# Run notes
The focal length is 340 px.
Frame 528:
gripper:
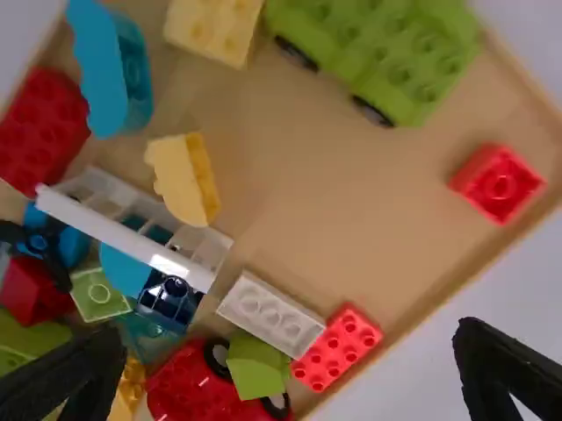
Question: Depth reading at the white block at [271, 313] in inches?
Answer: 8

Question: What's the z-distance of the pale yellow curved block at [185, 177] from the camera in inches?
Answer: 7

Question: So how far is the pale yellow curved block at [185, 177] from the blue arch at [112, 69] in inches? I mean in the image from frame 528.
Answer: 2

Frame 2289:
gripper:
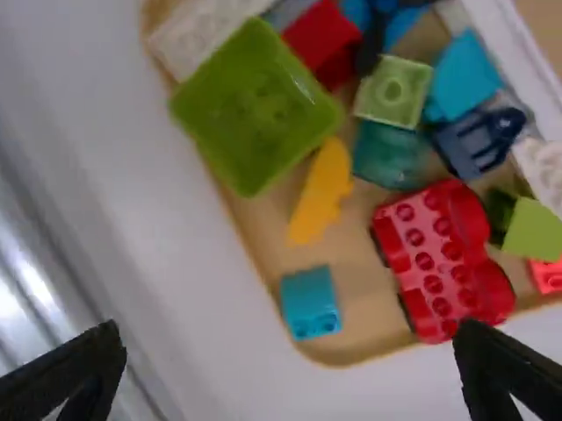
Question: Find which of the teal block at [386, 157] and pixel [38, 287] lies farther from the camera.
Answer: pixel [38, 287]

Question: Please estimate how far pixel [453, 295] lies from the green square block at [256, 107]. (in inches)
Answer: 6

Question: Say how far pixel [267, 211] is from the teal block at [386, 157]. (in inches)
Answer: 3

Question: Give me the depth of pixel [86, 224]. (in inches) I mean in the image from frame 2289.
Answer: 10

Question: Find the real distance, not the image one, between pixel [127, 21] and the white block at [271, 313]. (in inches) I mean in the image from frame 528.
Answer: 7

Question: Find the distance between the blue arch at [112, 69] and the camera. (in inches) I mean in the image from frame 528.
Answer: 6

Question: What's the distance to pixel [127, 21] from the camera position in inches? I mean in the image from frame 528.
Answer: 6

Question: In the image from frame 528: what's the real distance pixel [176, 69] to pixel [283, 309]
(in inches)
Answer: 6

